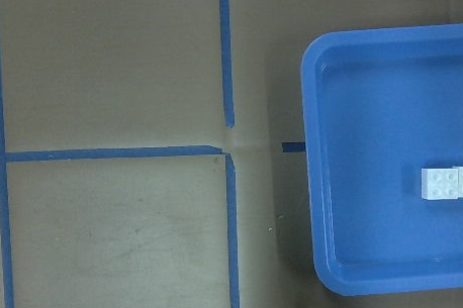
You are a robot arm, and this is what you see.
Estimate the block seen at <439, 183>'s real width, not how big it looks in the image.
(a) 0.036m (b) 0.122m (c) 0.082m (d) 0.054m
a
